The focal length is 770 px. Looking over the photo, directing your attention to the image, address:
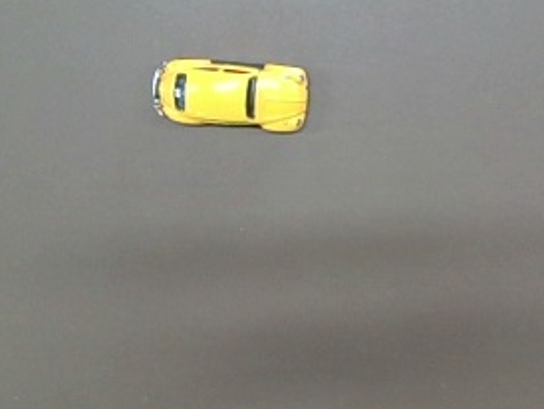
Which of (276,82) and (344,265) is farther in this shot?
(344,265)

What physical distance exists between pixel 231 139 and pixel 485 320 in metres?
0.241

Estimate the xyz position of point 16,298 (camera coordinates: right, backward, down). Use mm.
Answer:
(-196, -619, 73)

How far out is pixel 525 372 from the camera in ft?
1.956

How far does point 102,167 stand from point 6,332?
15.4 centimetres

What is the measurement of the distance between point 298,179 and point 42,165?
19.2 cm

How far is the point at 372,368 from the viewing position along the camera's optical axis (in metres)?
0.606

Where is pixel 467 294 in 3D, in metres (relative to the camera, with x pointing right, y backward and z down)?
(0.153, -0.588, 0.070)

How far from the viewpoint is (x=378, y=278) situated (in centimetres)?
59.2

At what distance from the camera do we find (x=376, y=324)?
59.9cm

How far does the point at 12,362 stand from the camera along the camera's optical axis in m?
0.629

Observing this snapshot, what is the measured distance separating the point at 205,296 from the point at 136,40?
0.200 meters

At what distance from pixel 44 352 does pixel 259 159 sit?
22.9 cm

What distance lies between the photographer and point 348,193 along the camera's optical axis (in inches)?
22.98

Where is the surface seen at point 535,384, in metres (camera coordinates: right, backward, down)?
(0.211, -0.597, 0.144)

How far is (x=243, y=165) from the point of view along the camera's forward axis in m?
0.586

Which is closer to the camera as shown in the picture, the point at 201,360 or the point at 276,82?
the point at 276,82

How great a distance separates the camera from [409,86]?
0.562 metres

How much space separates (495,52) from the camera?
54.8 centimetres

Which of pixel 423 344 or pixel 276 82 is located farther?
pixel 423 344

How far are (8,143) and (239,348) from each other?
0.233 meters
